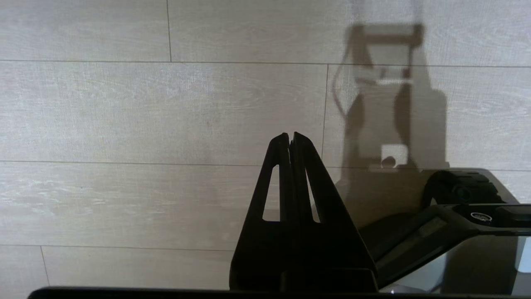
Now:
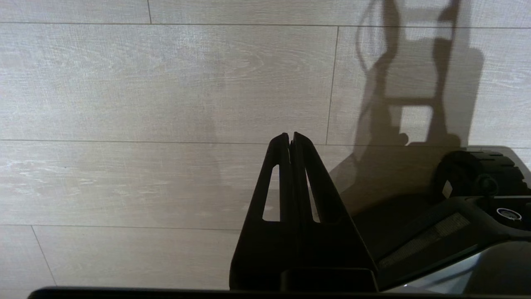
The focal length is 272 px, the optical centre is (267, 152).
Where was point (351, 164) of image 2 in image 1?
[345, 185]
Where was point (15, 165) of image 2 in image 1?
[36, 185]
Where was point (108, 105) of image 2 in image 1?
[128, 130]
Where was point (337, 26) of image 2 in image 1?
[327, 64]
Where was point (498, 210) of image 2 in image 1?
[472, 214]
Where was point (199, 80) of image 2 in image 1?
[209, 109]
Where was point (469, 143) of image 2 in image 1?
[451, 165]
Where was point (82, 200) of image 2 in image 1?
[93, 220]
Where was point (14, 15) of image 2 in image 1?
[59, 56]
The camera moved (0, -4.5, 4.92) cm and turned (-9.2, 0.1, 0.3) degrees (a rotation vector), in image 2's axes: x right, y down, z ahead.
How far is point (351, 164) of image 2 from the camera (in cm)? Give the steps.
In image 1: (345, 185)
Lens distortion: small
With the camera's turn undone = (345, 185) rotated by (9.2, -0.1, -0.3) degrees = (344, 141)
Parallax in y = 141 - 164 = -23 px
Pixels from centre = 141 - 152 = -11 px
Depth = (focal length * move down - pixels from centre * move ahead) / parallax = (272 * (-4.5) - (-11) * 4.92) / (-23) = (-1224 - (-54.12)) / (-23) = -1169.88 / (-23) = 50.9 cm
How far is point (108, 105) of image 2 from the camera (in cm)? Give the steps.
In image 1: (128, 130)
Lens distortion: small
With the camera's turn undone = (128, 130) rotated by (9.2, -0.1, -0.3) degrees = (124, 86)
Parallax in y = 86 - 105 = -19 px
Pixels from centre = 86 - 152 = -66 px
Depth = (focal length * move down - pixels from centre * move ahead) / parallax = (272 * (-4.5) - (-66) * 4.92) / (-19) = (-1224 - (-324.72)) / (-19) = -899.28 / (-19) = 47.3 cm
